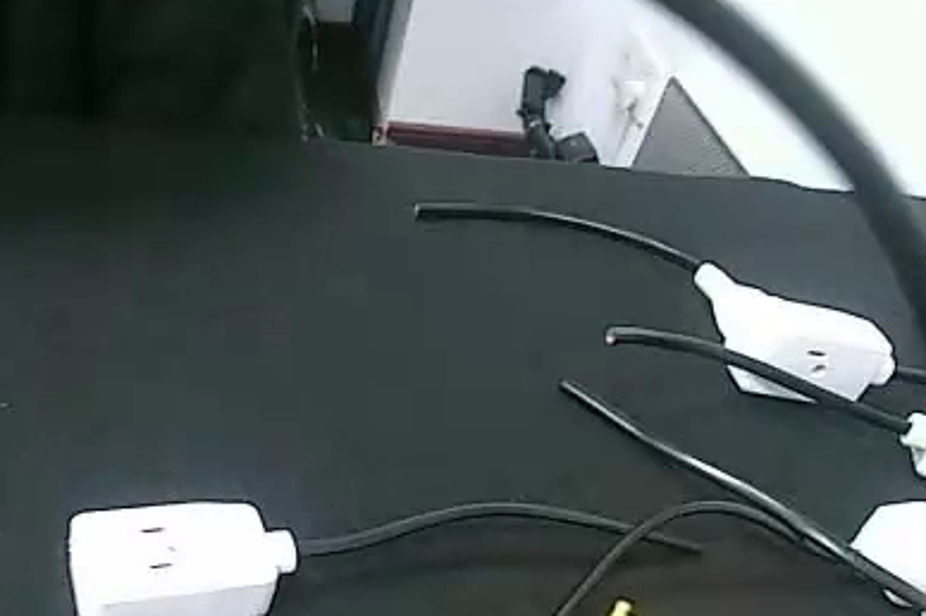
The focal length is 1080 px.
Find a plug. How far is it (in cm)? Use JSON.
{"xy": [182, 567], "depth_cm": 26.7}
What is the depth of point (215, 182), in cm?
41.9
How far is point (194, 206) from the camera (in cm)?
40.5
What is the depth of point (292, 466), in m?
0.323
